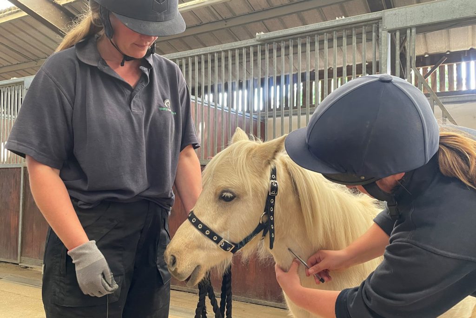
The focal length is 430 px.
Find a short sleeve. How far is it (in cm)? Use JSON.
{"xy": [43, 123], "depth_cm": 103.6}
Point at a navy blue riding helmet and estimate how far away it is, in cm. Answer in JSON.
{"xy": [368, 133], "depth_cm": 89.6}
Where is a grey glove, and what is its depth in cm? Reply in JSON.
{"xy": [92, 270], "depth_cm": 102.5}
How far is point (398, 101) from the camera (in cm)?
91.1
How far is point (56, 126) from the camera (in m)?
1.054
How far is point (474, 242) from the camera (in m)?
0.852
